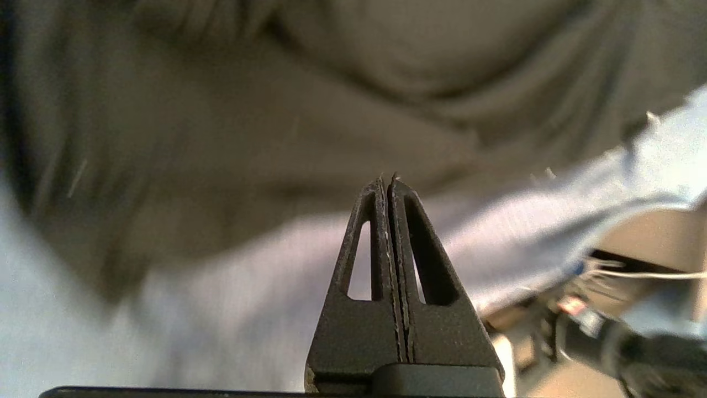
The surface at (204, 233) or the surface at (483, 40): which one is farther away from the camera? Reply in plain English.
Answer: Of the surface at (204, 233) and the surface at (483, 40), the more remote from the camera is the surface at (483, 40).
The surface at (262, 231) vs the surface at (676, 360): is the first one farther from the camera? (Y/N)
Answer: N
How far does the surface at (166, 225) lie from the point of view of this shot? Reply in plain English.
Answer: From the lens, the surface at (166, 225) is about 150 mm away.
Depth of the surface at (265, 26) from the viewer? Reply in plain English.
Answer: The z-distance from the camera to the surface at (265, 26) is 152 mm.
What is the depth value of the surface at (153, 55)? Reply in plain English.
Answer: Measured from the camera, the surface at (153, 55) is 134 mm away.
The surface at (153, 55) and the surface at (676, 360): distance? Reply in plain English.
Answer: The distance separating the surface at (153, 55) and the surface at (676, 360) is roughly 567 mm.
